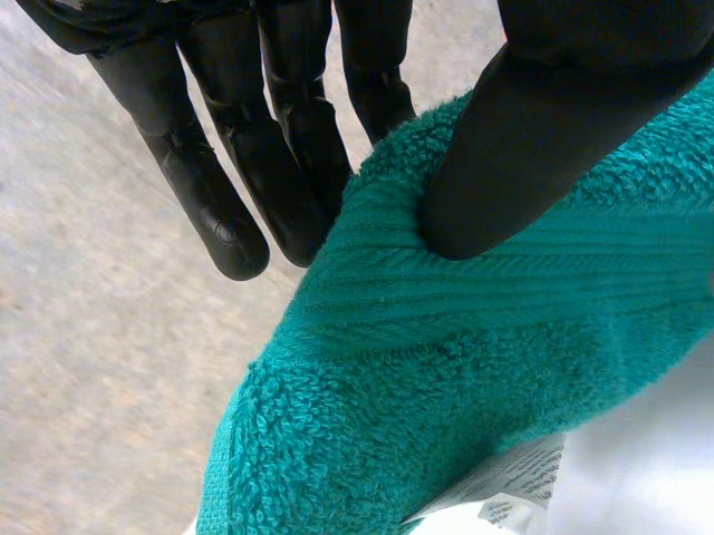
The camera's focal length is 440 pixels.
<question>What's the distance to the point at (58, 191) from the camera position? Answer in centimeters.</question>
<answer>59.3 cm.</answer>
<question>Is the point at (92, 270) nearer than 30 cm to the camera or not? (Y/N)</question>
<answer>N.</answer>
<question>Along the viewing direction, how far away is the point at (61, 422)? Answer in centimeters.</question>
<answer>59.0 cm.</answer>
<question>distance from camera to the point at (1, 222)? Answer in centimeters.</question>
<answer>56.5 cm.</answer>
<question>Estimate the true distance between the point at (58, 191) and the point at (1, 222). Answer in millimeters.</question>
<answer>77 mm.</answer>
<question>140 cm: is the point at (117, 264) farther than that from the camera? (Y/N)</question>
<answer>N.</answer>
